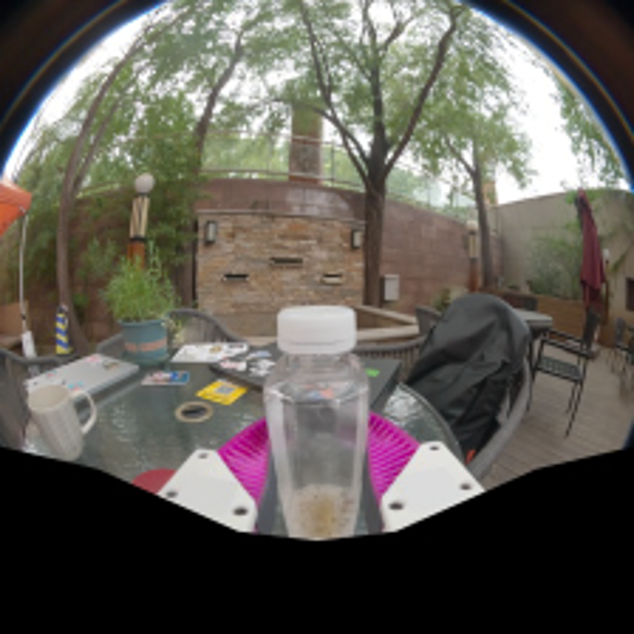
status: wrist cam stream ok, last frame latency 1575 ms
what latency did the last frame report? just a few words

1575 ms

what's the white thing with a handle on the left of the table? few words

A mug

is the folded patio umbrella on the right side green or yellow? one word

Maroon

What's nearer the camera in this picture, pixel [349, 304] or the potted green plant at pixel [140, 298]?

the potted green plant at pixel [140, 298]

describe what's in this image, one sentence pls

A fisheye view of an outdoor patio with a glass-topped table holding a mug, a potted plant and other items, a clear bottle close to the camera, and trees and a stone wall behind.

